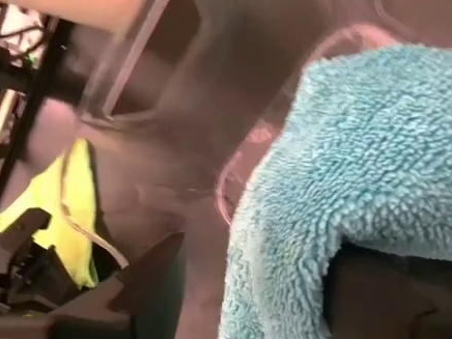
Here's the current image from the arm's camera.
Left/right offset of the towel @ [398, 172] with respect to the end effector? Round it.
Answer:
4 cm right
